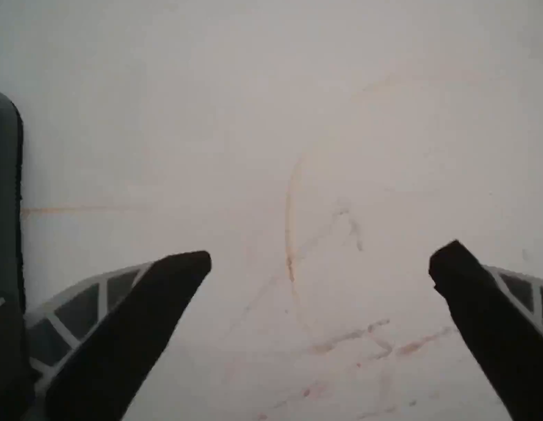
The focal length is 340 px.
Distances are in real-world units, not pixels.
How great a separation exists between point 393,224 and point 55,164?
0.557 feet

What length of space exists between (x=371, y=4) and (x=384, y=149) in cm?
7.8

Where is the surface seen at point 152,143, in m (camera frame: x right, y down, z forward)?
(-0.057, -0.031, 0.161)

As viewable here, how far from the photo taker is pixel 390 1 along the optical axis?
0.520 feet

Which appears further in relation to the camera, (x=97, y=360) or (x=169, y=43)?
(x=169, y=43)

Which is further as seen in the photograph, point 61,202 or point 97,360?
point 61,202

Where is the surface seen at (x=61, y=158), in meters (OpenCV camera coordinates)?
(-0.100, -0.023, 0.159)

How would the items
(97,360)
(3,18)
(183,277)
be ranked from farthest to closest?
1. (3,18)
2. (183,277)
3. (97,360)

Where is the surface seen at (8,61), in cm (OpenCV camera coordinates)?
(-13.3, -7.0, 15.2)

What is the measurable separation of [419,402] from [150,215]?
0.179 meters

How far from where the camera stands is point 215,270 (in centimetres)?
16.9

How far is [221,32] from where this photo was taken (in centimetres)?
15.7

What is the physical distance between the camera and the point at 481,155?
17.1 centimetres

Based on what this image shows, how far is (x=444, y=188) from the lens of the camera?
6.74 inches

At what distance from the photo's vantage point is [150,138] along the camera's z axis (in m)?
0.160

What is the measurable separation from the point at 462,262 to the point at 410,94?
4.28 inches

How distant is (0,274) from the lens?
0.478 ft

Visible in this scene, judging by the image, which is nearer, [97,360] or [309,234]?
[97,360]

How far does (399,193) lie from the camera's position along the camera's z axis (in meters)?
0.170

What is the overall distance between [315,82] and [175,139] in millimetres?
74

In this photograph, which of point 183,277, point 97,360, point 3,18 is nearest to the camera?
point 97,360

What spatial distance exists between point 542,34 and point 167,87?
22.4cm

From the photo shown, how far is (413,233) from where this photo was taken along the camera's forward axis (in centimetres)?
17.3
